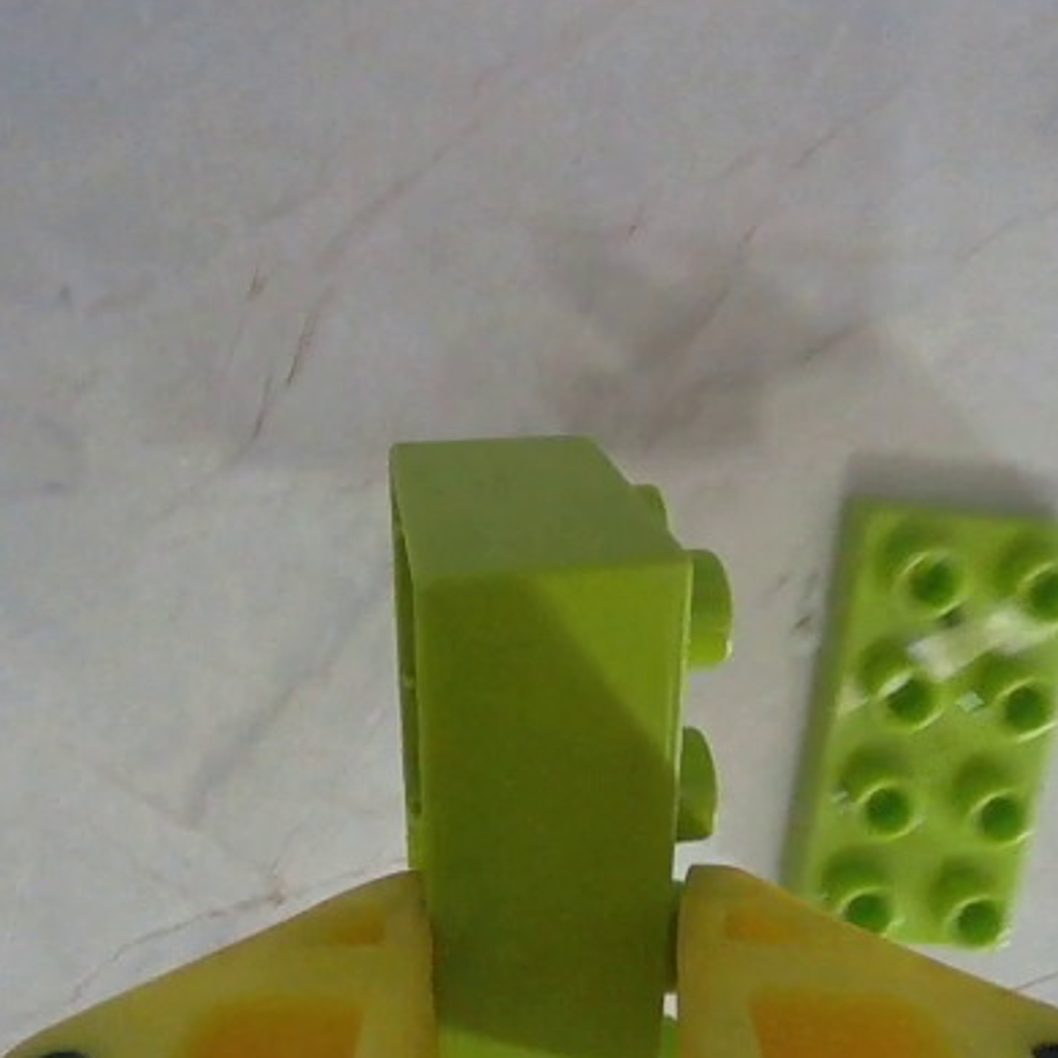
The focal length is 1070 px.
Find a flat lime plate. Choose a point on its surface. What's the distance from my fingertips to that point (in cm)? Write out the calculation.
Where the fingertips would meet: pixel (553, 938), depth ≈ 9.3 cm
Flat lime plate: pixel (942, 716), depth ≈ 14.4 cm
Ahead = object depth - fingertip depth = 14.4 - 9.3 = 5.1 cm
Right of the fingertips ≈ 5.3 cm
Down from the fingertips ≈ -1.0 cm
Straight-line distance = √(ahead² + right² + down²) = √(5.1² + 5.3² + (-1.0)²) = 7.4 cm
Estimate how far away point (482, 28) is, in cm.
13.4
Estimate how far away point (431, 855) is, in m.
0.079
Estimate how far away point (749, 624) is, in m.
0.152
